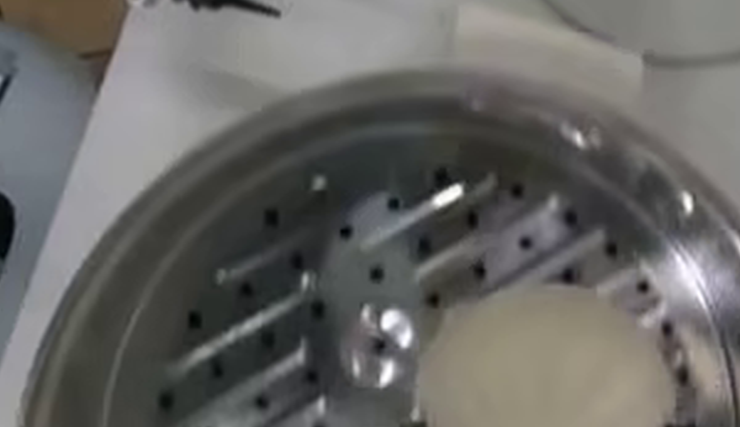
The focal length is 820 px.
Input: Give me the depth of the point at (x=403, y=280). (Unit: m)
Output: 0.37 m
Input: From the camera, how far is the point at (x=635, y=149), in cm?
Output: 31 cm
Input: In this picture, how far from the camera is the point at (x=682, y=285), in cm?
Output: 35 cm
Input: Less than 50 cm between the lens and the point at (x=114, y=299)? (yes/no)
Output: Yes
